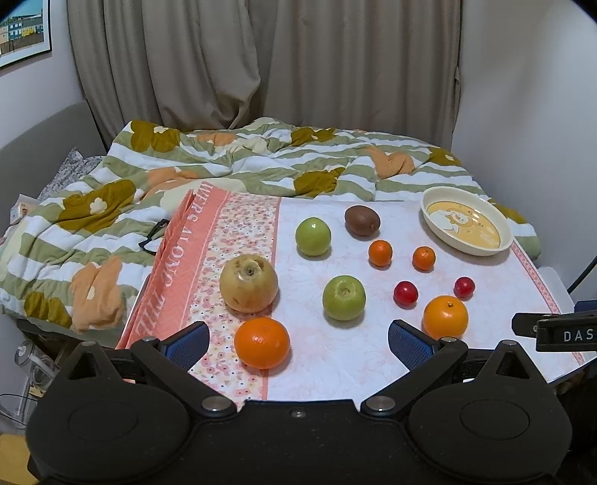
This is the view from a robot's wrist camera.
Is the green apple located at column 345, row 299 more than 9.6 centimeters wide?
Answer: no
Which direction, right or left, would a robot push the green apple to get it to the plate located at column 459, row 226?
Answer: right
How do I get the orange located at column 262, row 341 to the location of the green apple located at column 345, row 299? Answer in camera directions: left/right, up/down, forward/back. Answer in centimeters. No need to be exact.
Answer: 9 centimeters to the right, then 4 centimeters up, then 4 centimeters forward
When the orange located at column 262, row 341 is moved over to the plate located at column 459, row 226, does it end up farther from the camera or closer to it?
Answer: farther
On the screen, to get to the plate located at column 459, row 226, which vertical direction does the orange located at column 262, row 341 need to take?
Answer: up
